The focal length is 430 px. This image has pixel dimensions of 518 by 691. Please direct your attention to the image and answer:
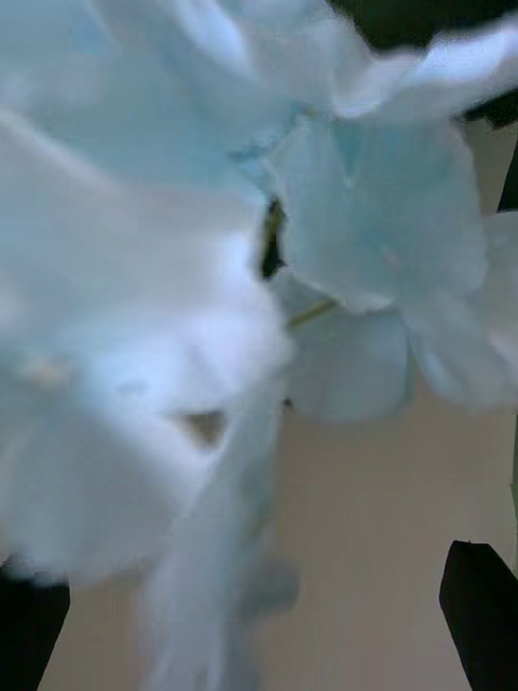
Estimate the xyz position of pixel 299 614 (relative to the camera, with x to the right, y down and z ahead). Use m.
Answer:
(0.017, 0.105, 0.163)

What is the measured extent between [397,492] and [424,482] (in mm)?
12

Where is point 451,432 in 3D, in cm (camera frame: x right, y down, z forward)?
(8.1, 3.6, 17.5)

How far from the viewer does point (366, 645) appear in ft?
0.561

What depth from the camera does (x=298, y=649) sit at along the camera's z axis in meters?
0.164

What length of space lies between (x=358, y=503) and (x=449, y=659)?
8.8 centimetres

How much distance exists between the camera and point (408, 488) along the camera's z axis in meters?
0.170

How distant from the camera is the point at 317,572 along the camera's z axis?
164 millimetres

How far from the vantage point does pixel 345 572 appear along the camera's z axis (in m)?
0.166

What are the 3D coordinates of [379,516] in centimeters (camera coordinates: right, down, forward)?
(4.9, 6.8, 16.8)

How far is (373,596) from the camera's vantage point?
17.0 cm

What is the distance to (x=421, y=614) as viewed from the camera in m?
0.177

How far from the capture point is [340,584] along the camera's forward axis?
16.6 cm

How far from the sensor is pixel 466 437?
177 millimetres
